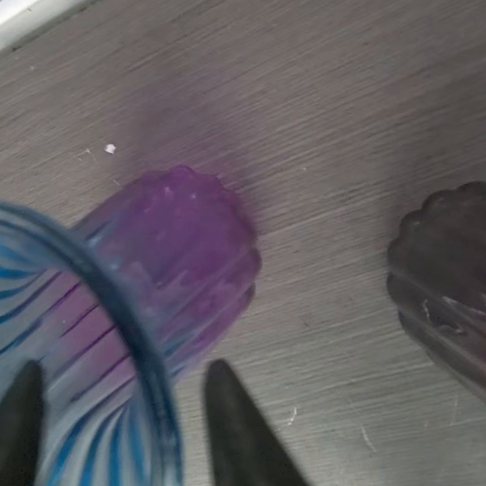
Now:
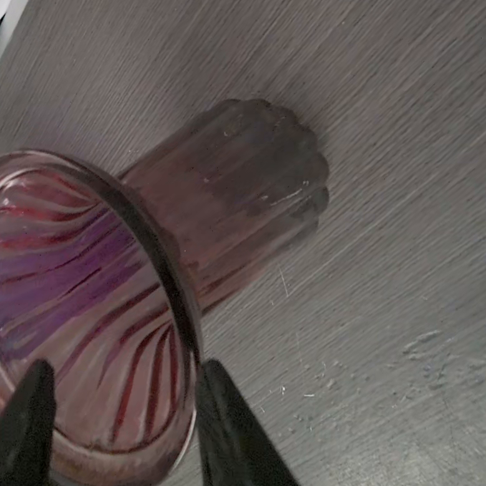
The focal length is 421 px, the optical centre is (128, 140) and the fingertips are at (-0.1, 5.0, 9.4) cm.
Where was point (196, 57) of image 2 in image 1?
[464, 106]
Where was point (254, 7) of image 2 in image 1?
out of view
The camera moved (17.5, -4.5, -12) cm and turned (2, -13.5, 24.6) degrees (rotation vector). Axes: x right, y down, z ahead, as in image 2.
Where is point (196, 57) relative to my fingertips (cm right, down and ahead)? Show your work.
In image 1: (464, 106)
Lens distortion: small
Without the rotation = (464, 106) rotated by (-2, 13.5, -24.6) degrees = (602, -81)
Parallax in x = 602 - 196 = 406 px
Pixels from centre = 602 - 128 = 474 px
Depth = (focal length * move right - pixels from centre * move ahead) / parallax = (421 * 17.5 - 474 * (-12)) / 406 = (7367.5 - (-5688)) / 406 = 13055.5 / 406 = 32.2 cm
Right of the camera: about 5.2 cm
Down from the camera: about -6.0 cm
From the fingertips = (right, down, depth) - fingertips = (5.2, -6.0, 32.2) - (-0.1, 5.0, 9.4) = (5.3, -11.0, 22.8) cm
Between the fingers? no
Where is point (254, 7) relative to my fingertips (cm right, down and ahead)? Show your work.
In image 1: out of view, so can't triangulate
Estimated depth: about 29.3 cm
Right of the camera: about 8.8 cm
Down from the camera: about -8.8 cm
From the fingertips = (right, down, depth) - fingertips = (8.8, -8.8, 29.3) - (-0.1, 5.0, 9.4) = (8.9, -13.8, 19.9) cm
Between the fingers? no
